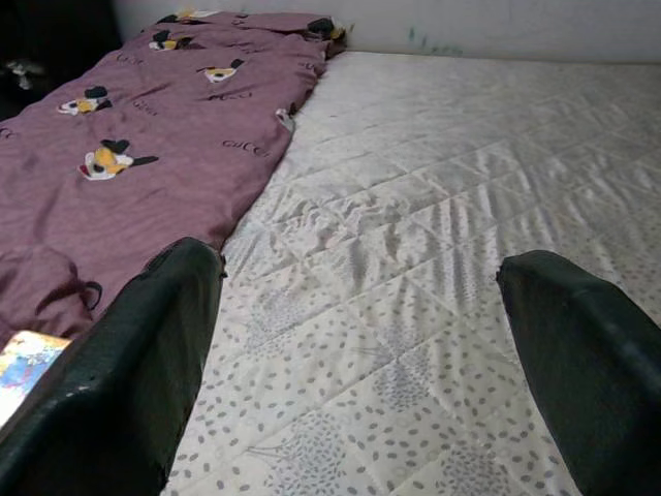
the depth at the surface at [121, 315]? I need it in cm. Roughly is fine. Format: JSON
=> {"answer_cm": 6}
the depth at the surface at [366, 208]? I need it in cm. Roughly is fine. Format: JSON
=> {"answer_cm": 67}
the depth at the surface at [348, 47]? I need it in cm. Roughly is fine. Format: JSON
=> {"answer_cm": 132}
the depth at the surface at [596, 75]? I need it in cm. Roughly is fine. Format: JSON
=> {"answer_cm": 113}
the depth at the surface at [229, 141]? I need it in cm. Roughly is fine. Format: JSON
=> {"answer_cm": 79}
